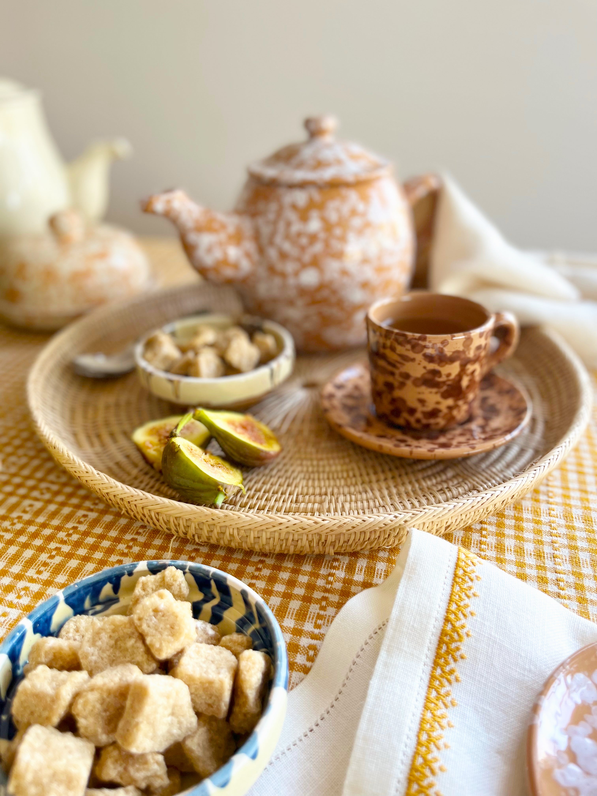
(1) What's the camera depth reading for the point at 297,591 (metres)? Just the number.
Solution: 0.490
(2) Checking: how far is the teapot lid at 320,160 from my camera right now (metres)? Just the number.
Solution: 0.651
(3) Which of the espresso cup and the terracotta teapot is the camera farther from?
Solution: terracotta teapot
(4) Estimate the depth separation of the ceramic saucer at 404,442 relative to the point at 503,614. In metres, please. Just the number.
Solution: 0.113
